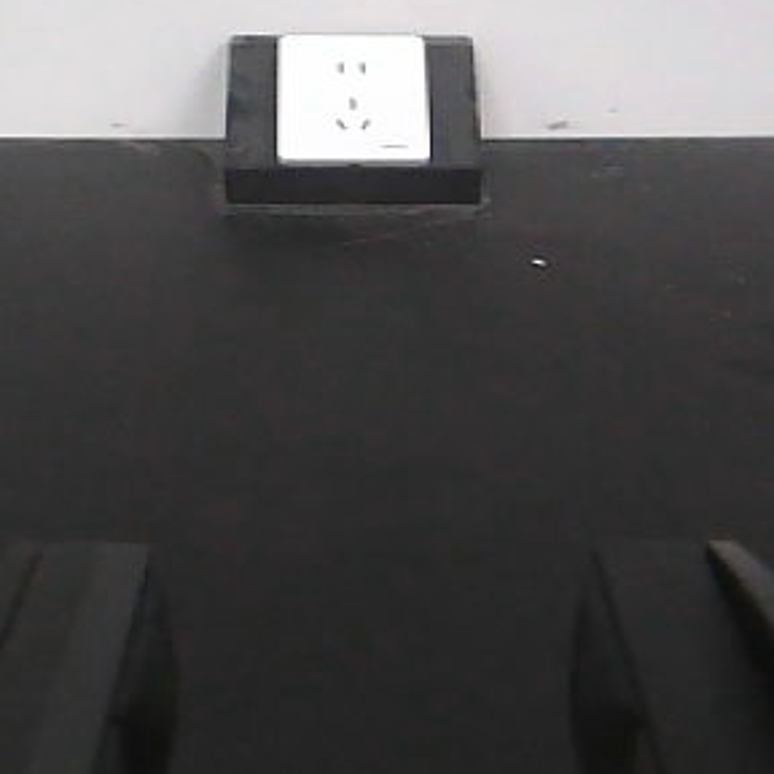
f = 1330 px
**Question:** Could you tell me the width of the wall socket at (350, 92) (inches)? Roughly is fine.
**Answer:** around 3 in

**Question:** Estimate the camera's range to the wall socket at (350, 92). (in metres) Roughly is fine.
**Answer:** around 0.76 m

